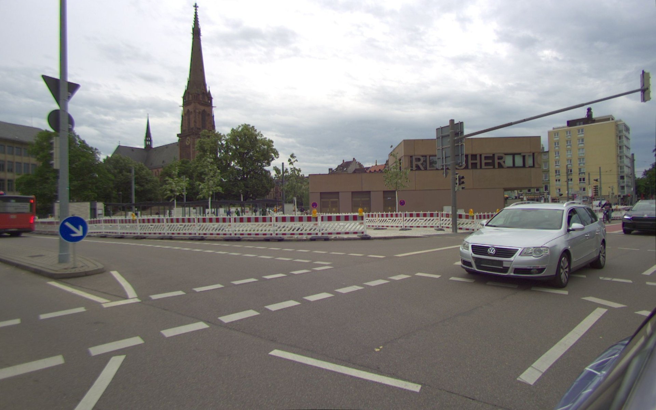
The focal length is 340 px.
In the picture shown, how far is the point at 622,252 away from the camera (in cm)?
999

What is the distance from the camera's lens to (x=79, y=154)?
253 feet

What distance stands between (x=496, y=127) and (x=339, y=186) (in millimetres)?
16730

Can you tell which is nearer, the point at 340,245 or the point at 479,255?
the point at 479,255

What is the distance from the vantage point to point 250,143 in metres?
77.5

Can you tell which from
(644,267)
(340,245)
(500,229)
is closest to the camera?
(500,229)

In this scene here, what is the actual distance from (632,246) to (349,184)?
22544 millimetres

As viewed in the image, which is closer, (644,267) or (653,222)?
(644,267)

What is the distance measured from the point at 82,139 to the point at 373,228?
83272 millimetres

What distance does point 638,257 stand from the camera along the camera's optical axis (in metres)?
8.90

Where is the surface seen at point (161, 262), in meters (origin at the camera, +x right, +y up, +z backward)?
(-4.32, -1.58, -9.05)

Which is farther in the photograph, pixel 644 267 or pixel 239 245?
pixel 239 245

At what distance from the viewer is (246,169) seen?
74186 mm

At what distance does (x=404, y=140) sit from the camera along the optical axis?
105 ft

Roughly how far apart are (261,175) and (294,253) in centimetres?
6867

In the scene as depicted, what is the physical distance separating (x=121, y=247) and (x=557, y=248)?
1425cm

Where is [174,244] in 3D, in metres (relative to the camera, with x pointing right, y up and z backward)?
(-6.30, -1.76, -14.28)

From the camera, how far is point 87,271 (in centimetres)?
740

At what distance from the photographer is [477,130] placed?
58.8ft

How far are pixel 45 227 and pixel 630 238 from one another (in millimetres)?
37835

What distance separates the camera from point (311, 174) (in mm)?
32261

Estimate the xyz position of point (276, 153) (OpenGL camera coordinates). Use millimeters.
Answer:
(-10648, 10349, -76508)

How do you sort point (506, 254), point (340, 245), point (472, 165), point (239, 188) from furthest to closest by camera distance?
point (239, 188)
point (472, 165)
point (340, 245)
point (506, 254)
